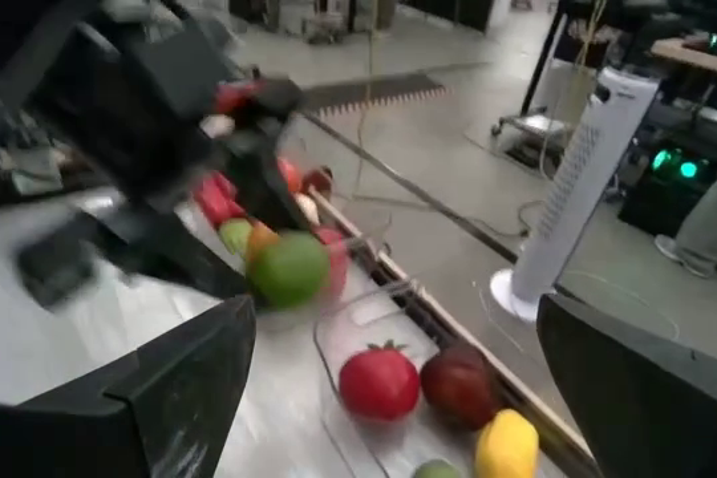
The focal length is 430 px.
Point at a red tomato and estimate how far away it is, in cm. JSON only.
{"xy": [379, 379], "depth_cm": 35.9}
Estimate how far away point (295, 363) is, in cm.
43.2
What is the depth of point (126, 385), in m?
0.063
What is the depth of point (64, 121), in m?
0.199
